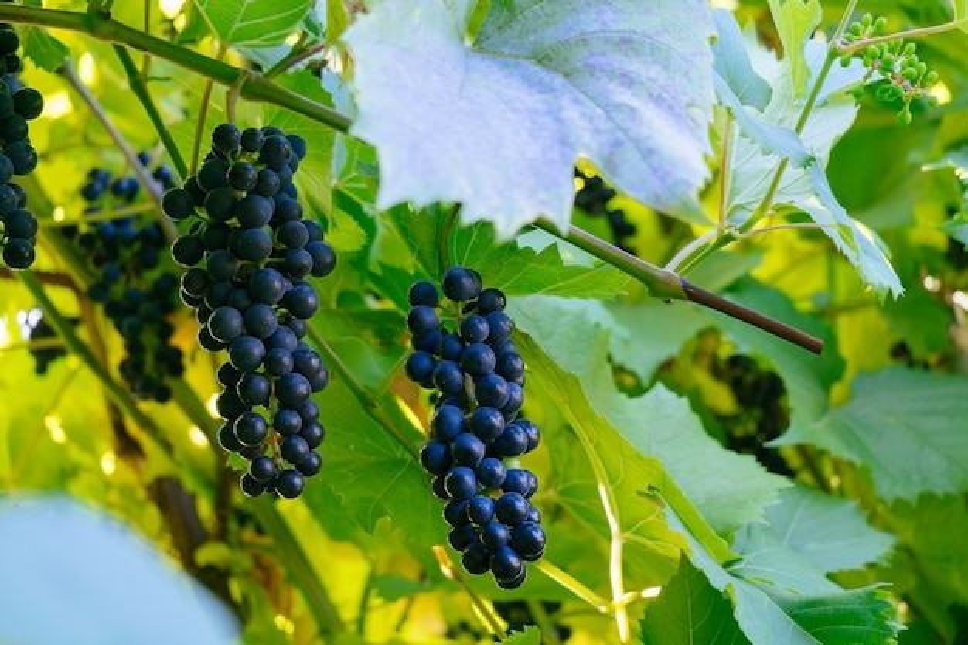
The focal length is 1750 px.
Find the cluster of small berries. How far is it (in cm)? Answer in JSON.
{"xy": [477, 424], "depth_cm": 75.2}
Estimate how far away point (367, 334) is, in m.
0.969
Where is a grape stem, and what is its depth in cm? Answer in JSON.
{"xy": [681, 285], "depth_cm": 76.6}
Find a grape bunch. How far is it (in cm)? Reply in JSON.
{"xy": [255, 300], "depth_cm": 73.2}
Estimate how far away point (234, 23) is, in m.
0.812
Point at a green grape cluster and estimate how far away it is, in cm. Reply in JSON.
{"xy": [889, 65], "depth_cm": 81.5}
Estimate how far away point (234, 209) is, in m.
0.735
